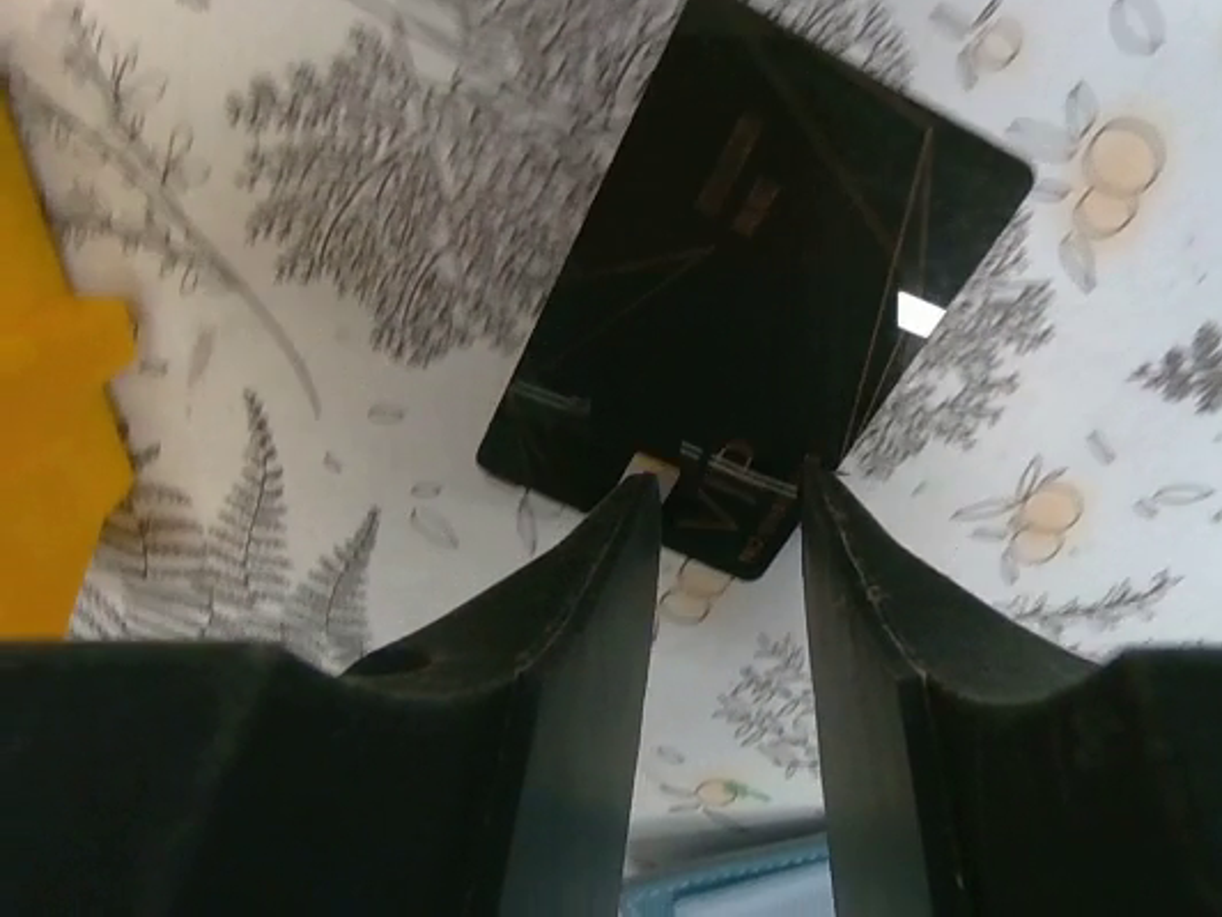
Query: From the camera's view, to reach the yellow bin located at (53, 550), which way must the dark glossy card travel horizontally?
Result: Left
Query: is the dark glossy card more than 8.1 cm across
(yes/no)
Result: No
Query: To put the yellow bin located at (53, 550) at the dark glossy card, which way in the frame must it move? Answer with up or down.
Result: Up
